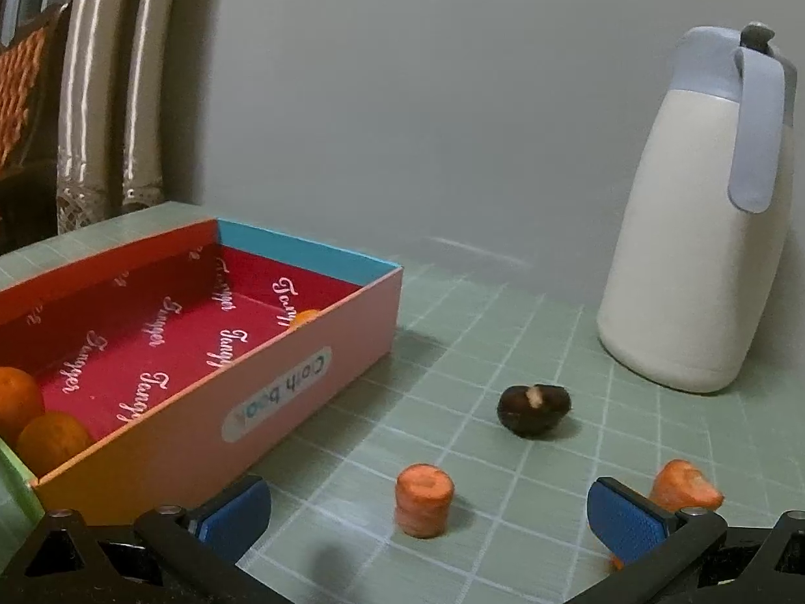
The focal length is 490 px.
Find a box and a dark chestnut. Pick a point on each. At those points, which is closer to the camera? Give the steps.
Box: pixel (164, 341), depth ≈ 28.3 cm
Dark chestnut: pixel (529, 412), depth ≈ 24.4 cm
Compare the depths: 24.4 < 28.3
Answer: dark chestnut
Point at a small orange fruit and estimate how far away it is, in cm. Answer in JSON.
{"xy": [8, 397], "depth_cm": 16.0}
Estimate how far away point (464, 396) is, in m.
0.289
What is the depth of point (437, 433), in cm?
25.3
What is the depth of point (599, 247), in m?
0.460
